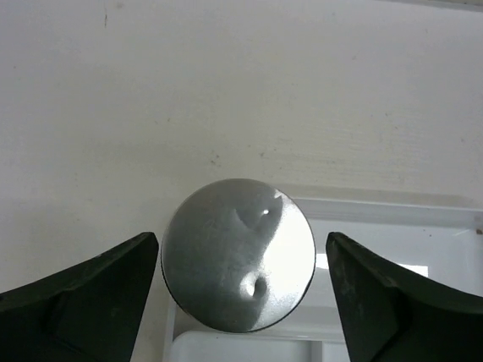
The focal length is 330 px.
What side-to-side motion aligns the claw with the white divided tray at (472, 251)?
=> 194 mm to the right.
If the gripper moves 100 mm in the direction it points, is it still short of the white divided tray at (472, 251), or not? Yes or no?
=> No.
